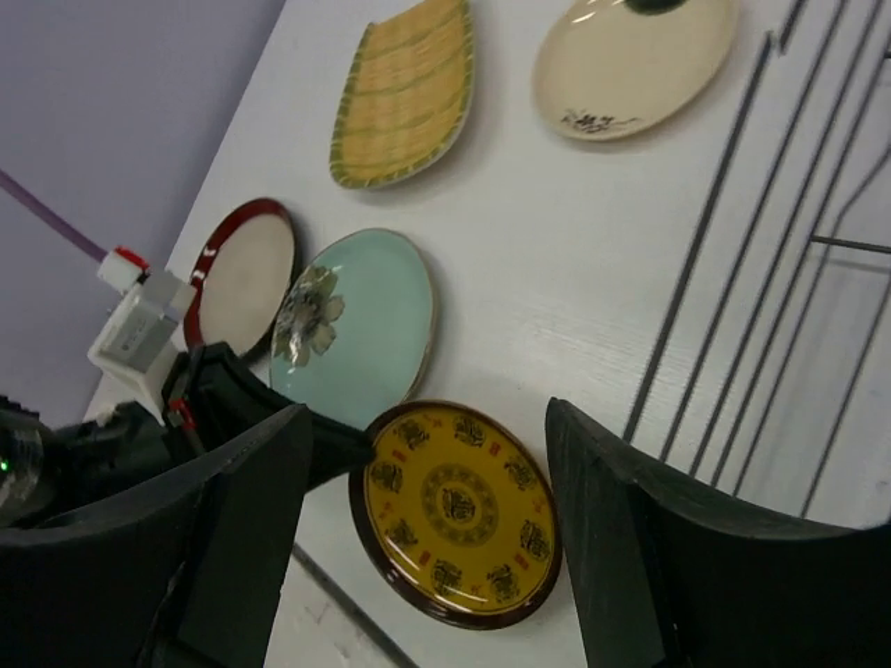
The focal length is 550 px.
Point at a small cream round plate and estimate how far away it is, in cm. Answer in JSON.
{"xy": [620, 66], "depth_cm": 41.4}
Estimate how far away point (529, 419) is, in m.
0.381
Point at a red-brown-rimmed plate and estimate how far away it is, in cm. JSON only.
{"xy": [248, 265], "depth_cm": 63.8}
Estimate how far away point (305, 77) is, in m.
0.688
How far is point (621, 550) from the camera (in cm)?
8.3
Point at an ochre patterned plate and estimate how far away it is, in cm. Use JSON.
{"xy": [453, 504], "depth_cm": 35.7}
